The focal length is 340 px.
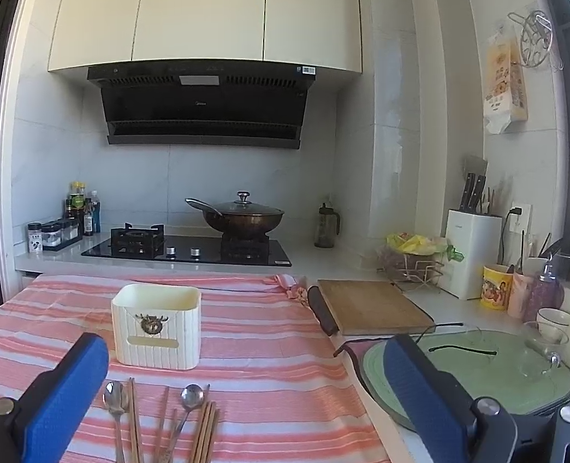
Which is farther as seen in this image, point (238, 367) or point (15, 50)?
point (15, 50)

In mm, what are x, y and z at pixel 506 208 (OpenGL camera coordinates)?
(681, 71, -860)

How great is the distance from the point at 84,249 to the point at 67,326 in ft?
1.82

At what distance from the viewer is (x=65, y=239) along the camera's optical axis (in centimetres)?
113.6

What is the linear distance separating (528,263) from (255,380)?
28.63 inches

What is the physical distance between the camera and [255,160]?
1.53 metres

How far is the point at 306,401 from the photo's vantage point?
0.51 m

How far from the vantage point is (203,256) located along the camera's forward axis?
1.15m

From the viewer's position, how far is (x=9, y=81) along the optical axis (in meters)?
0.75

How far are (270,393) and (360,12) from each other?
133.5 cm

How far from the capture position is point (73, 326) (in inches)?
24.99

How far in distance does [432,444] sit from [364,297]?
753mm

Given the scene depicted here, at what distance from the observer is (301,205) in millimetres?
1588

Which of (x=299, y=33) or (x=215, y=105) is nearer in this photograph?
(x=299, y=33)

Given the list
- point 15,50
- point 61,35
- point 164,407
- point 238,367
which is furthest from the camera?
point 61,35

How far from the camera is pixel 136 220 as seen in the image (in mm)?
1500

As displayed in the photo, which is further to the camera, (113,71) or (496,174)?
(113,71)

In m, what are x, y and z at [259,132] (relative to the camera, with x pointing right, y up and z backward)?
(-0.105, 0.431, -1.418)

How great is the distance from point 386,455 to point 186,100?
1358mm

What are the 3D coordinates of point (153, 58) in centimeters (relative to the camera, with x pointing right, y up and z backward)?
(-46.7, 64.5, -105.0)

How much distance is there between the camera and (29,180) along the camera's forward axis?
0.97 metres

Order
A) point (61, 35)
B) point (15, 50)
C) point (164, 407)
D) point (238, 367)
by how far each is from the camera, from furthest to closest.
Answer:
point (61, 35) > point (15, 50) > point (238, 367) > point (164, 407)

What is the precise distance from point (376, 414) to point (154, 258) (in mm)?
902
